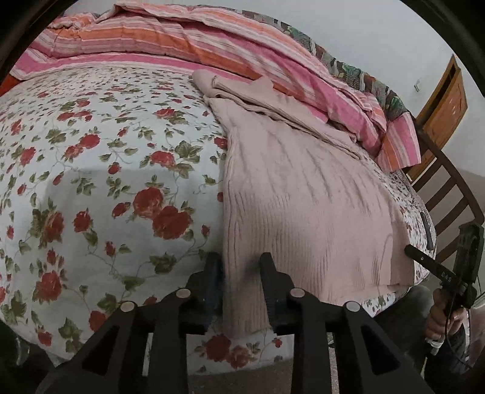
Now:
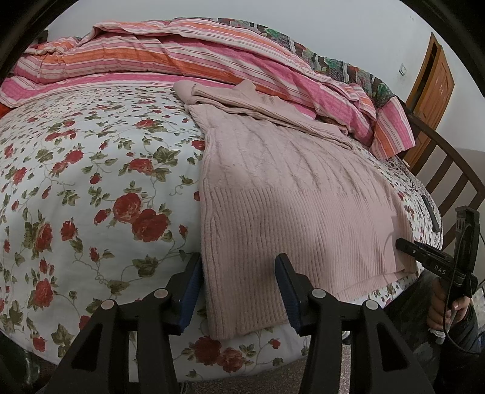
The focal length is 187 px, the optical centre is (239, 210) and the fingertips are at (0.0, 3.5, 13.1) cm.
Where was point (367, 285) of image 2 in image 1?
[362, 295]
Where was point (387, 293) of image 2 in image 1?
[378, 304]
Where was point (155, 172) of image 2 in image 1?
[177, 167]
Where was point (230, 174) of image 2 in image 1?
[254, 179]
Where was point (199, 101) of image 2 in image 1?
[219, 95]
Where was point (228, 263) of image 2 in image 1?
[245, 266]
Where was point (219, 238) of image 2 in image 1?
[240, 242]
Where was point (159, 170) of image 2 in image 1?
[182, 166]
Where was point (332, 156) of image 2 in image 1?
[343, 166]
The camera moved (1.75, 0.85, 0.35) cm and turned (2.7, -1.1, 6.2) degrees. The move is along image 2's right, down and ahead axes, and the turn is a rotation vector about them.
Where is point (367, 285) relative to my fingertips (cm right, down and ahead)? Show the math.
Match in image 1: (362, 295)
Lens distortion: too large to triangulate
Estimated depth: about 15.6 cm
Right of the camera: about 14.0 cm
Down from the camera: about 8.2 cm
Offset = (right, down, depth) - fingertips = (14.0, 8.2, 15.6) - (0.0, 3.5, 13.1) = (14.0, 4.7, 2.5) cm
Between the fingers? no
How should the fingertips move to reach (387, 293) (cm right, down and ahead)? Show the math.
Match in image 1: (378, 304)
Lens distortion: too large to triangulate
Estimated depth: about 16.2 cm
Right of the camera: about 18.7 cm
Down from the camera: about 10.5 cm
Offset = (right, down, depth) - fingertips = (18.7, 10.5, 16.2) - (0.0, 3.5, 13.1) = (18.7, 7.0, 3.1) cm
Between the fingers? no
